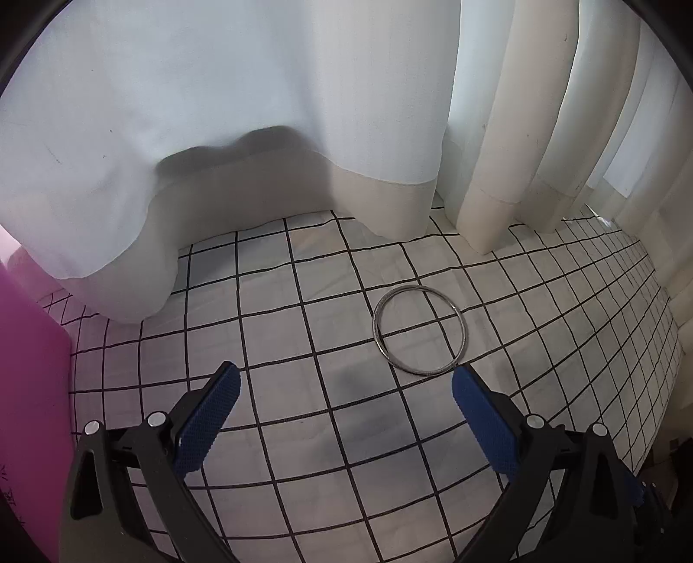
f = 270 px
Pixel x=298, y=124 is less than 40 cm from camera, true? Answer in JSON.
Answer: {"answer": true}
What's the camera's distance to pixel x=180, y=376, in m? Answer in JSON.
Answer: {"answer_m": 0.157}
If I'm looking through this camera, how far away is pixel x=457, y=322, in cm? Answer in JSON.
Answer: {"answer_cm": 19.4}
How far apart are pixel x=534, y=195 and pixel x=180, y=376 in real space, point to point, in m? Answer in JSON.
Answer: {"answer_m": 0.377}
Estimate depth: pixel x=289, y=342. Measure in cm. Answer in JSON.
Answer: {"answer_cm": 17.8}
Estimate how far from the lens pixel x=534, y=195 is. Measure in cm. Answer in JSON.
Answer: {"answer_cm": 22.8}
